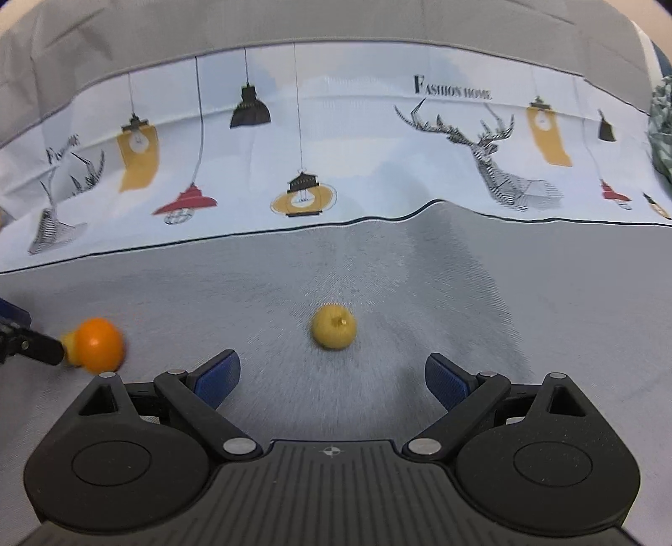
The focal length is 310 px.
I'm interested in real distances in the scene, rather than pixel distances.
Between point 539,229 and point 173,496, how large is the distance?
32.6 cm

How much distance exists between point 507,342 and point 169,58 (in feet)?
1.569

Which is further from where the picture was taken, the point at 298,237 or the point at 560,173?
the point at 560,173

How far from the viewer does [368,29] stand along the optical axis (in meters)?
0.326

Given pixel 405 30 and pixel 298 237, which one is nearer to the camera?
pixel 298 237

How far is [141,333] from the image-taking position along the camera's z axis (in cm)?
19.1

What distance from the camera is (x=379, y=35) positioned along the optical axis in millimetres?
331

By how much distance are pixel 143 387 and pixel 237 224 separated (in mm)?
216

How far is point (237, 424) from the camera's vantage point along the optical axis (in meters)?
0.147

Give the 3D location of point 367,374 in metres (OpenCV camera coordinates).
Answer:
(0.018, 0.051, 0.167)

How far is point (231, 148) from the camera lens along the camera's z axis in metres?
0.358

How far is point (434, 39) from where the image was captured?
333 mm

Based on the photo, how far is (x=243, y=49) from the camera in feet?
1.047

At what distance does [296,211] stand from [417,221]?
0.109 metres

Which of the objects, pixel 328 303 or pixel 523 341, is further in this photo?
pixel 328 303

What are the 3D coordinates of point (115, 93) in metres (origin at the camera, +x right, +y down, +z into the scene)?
(-0.295, -0.253, 0.289)

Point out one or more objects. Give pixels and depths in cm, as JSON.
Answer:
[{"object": "yellow fruit", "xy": [69, 345], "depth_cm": 16.1}, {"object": "orange", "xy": [101, 345], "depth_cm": 15.5}, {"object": "lemon", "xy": [334, 326], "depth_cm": 17.5}]

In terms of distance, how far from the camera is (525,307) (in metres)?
0.184
